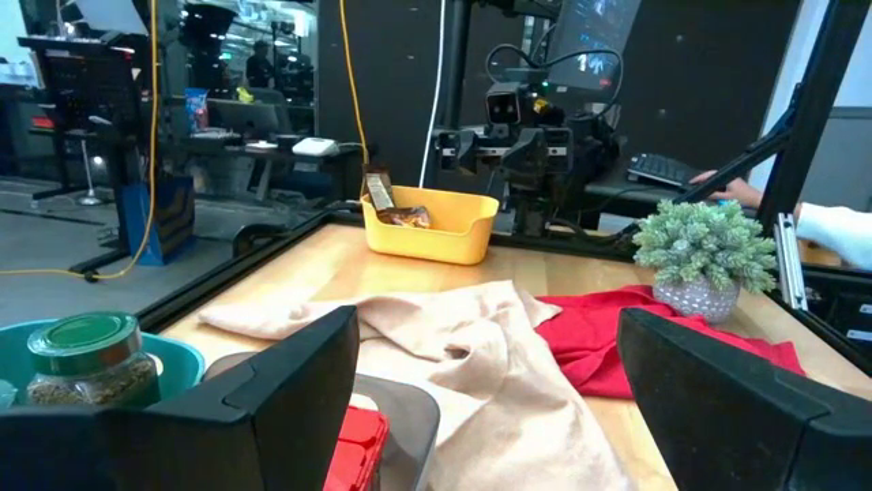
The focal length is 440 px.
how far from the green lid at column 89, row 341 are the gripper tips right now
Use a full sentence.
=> The gap from the gripper tips to the green lid at column 89, row 341 is around 22.2 cm.
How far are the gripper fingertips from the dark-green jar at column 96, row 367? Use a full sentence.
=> The distance separating the dark-green jar at column 96, row 367 from the fingertips is 21.7 cm.
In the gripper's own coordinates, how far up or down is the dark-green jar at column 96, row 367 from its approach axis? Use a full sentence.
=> In gripper coordinates, the vertical correction needed to align with the dark-green jar at column 96, row 367 is 7.5 cm down.
